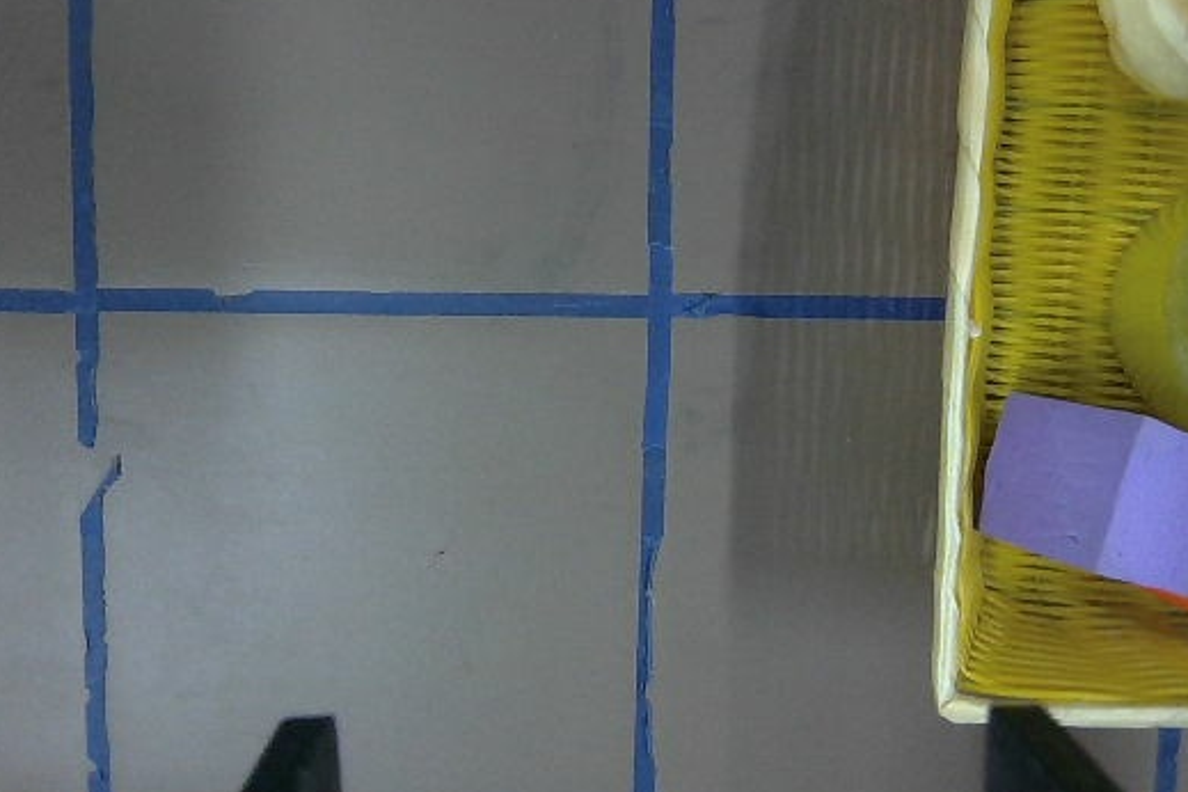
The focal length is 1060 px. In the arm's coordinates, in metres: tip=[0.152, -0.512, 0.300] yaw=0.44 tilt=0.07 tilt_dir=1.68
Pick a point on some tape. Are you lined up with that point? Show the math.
Tape: at (1175, 360)
Spot straight below the gripper: (595, 462)
Gap right in the picture ~ 0.220 m
Gap up in the picture ~ 0.041 m
Picture right, in the arm's axes = (cos(yaw), sin(yaw)) = (cos(0.44), sin(0.44)) = (0.905, 0.426)
Picture up, in the arm's axes = (-sin(yaw), cos(yaw)) = (-0.426, 0.905)
Move = gap right * picture right + gap up * picture up = 0.220 * (0.905, 0.426) + 0.041 * (-0.426, 0.905) = (0.182, 0.131) m
Goal = tip + move = (0.152, -0.512) + (0.182, 0.131) = (0.334, -0.381) m
Length of the move = sqrt(0.182**2 + 0.131**2) = 0.224 m
Lined up (within 0.02 m)? 0.224 >= 0.02, so no
